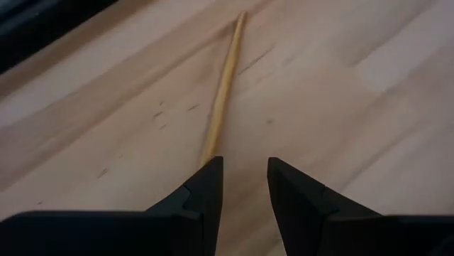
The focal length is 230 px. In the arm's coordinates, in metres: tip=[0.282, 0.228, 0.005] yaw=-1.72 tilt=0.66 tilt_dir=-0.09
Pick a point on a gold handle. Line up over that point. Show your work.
Gold handle: at (223, 89)
Where the gripper would land: (248, 173)
Offset right in the image ≈ -0.013 m
Offset up in the image ≈ 0.046 m
Image right, in the arm's axes = (cos(yaw), sin(yaw)) = (cos(-1.72), sin(-1.72)) = (-0.149, -0.989)
Image up, in the arm's axes = (-sin(yaw), cos(yaw)) = (0.989, -0.149)
Move = offset right × image right + offset up × image up = -0.013 × (-0.149, -0.989) + 0.046 × (0.989, -0.149) = (0.047, 0.006) m
Goal = tip + move = (0.282, 0.228) + (0.047, 0.006) = (0.329, 0.234) m
Length of the move = √(0.047² + 0.006²) = 0.047 m
Lined up before moving (within 0.02 m)? 0.047 ≥ 0.02, so no
